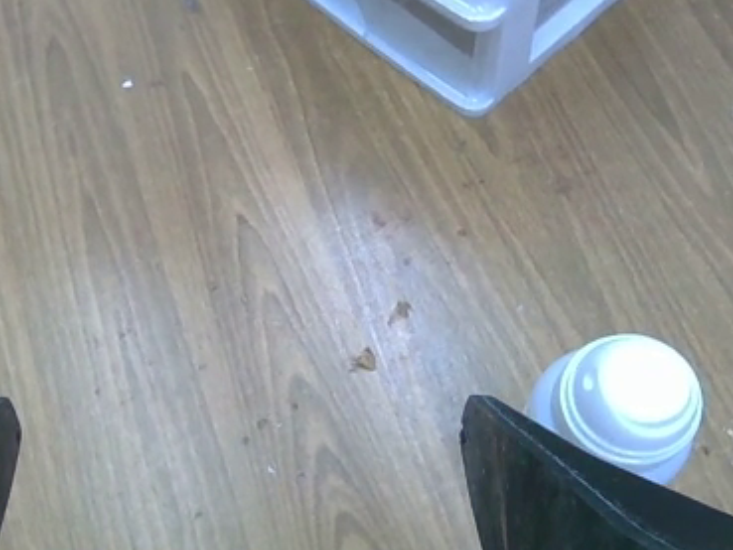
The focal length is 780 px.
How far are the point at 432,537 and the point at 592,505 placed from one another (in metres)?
0.248

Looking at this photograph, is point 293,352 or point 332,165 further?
point 332,165

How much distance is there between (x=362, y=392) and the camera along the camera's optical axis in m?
0.354

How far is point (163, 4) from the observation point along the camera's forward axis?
45.5 cm

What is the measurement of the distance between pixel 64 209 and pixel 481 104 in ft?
0.734

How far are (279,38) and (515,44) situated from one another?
134mm

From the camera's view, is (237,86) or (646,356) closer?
(646,356)

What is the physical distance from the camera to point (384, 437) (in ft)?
1.131

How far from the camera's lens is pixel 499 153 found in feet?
1.305

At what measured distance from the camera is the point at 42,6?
46.3cm

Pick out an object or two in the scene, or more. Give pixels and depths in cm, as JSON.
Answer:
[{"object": "bottle", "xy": [620, 400], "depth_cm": 19.2}]

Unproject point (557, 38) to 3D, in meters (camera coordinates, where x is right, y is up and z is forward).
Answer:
(0.093, 0.116, 0.404)

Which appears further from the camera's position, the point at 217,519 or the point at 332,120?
the point at 332,120

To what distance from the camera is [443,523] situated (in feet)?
1.079

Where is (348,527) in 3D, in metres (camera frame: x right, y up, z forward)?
(-0.008, -0.108, 0.330)

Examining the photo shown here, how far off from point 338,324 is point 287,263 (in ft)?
0.136

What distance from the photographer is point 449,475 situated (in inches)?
13.26

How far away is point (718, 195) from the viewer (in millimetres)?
381
